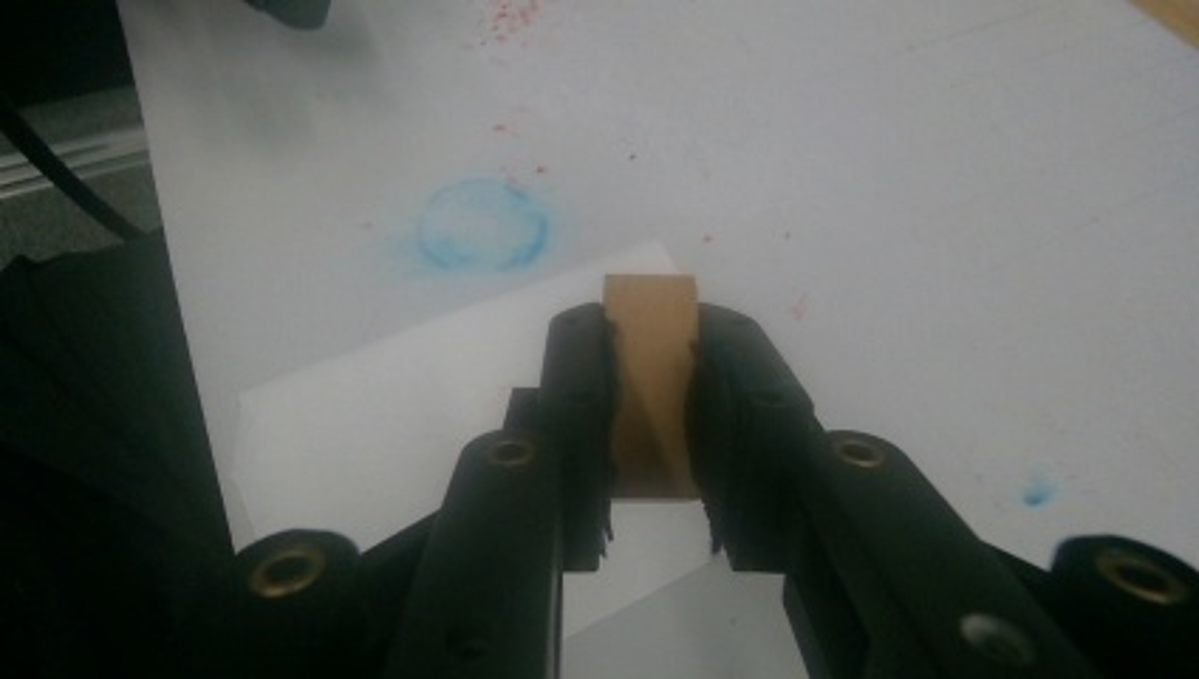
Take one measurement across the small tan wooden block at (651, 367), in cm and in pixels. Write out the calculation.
Physical size ≈ 3.9 cm
Edges: (651, 275), (651, 496)
Apparent size = 496 - 275 = 221 px
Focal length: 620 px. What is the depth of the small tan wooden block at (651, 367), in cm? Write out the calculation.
Distance = focal length * physical size / apparent size = 620 * 3.9 / 221 = 10.9 cm
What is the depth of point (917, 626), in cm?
4.9
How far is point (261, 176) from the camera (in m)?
0.235
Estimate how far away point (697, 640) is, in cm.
16.7
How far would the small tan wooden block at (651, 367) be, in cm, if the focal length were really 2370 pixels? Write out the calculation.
Distance = focal length * physical size / apparent size = 2370 * 3.9 / 221 = 41.8 cm
